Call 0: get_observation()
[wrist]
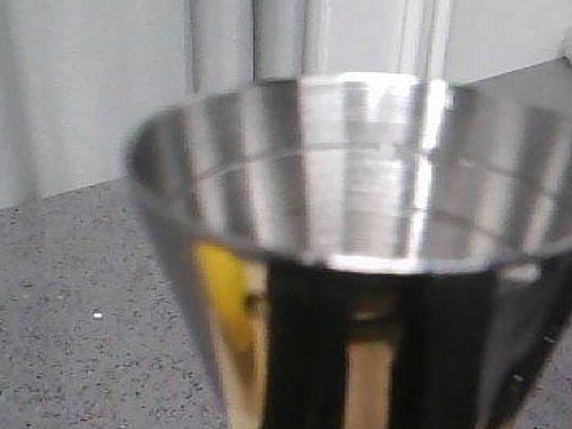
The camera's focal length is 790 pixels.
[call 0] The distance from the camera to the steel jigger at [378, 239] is 12cm.
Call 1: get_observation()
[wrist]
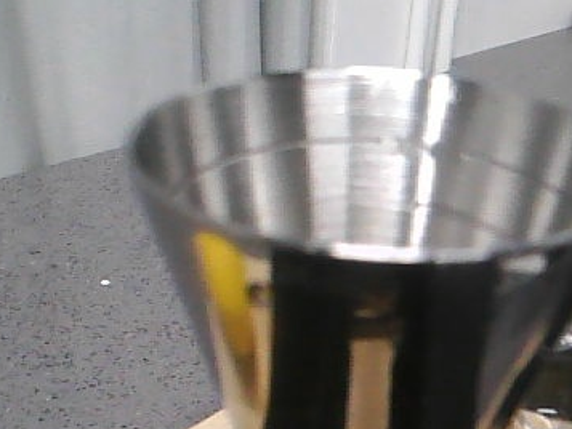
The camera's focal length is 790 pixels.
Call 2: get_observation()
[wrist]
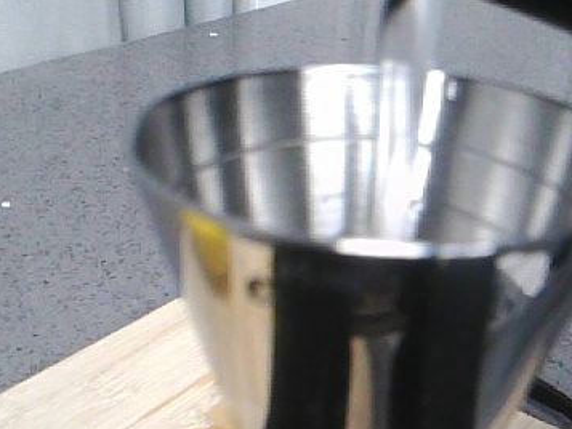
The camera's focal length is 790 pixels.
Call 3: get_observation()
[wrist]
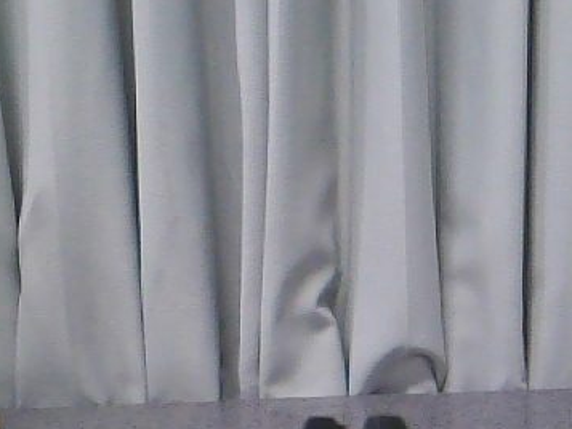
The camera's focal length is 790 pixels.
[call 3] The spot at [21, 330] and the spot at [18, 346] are 2cm apart.
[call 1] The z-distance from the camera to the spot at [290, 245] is 6cm.
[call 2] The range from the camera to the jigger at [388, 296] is 6cm.
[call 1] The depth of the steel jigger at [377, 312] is 6cm.
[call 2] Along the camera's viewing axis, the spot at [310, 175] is 12cm out.
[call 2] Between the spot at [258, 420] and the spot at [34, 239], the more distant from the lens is the spot at [34, 239].
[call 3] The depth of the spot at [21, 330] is 80cm.
